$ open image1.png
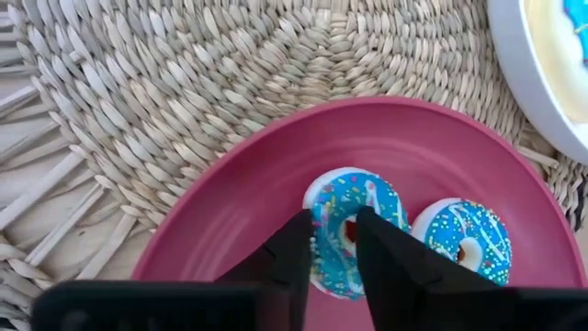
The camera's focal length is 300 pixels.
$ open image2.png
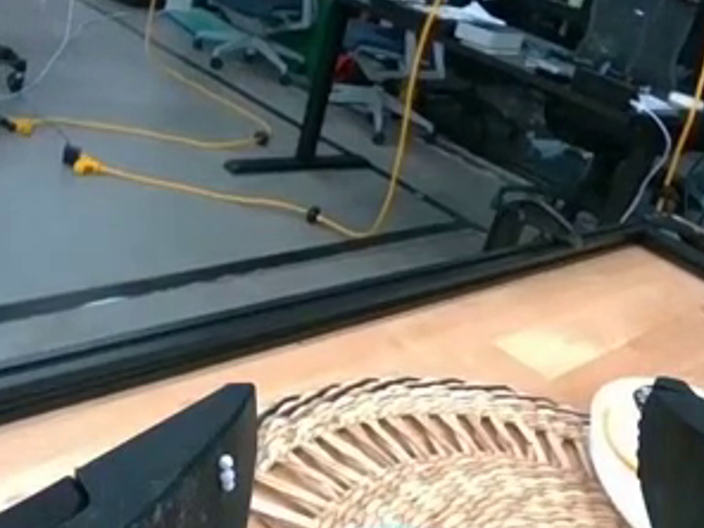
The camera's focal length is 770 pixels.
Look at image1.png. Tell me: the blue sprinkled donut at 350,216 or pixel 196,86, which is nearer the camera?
the blue sprinkled donut at 350,216
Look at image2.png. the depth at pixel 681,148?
196.2 centimeters
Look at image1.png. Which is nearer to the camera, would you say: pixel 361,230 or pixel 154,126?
pixel 361,230
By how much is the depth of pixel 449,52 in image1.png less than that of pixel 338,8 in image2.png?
239.6 centimeters
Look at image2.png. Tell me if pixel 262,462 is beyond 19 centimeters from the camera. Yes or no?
yes
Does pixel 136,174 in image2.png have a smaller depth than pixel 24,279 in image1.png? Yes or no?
no
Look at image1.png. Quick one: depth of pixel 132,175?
10.9 centimeters
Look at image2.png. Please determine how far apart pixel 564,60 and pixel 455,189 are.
110.5 centimeters
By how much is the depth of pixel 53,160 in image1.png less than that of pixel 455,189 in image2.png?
315.0 centimeters
